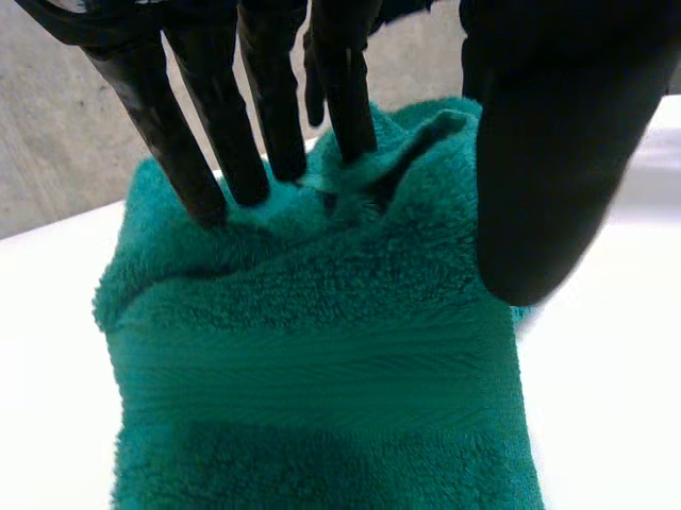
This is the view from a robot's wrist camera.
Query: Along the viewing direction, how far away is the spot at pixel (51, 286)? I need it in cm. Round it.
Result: It's about 35 centimetres away.
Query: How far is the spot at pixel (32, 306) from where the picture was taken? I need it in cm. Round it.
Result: Somewhere near 32 centimetres.
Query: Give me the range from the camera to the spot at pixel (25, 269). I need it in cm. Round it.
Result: It's about 42 centimetres away.
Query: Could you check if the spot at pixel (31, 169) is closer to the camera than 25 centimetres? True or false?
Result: false
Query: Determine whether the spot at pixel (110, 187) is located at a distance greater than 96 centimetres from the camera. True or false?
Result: false
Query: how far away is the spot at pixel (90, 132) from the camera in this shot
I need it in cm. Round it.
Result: Looks like 63 centimetres.
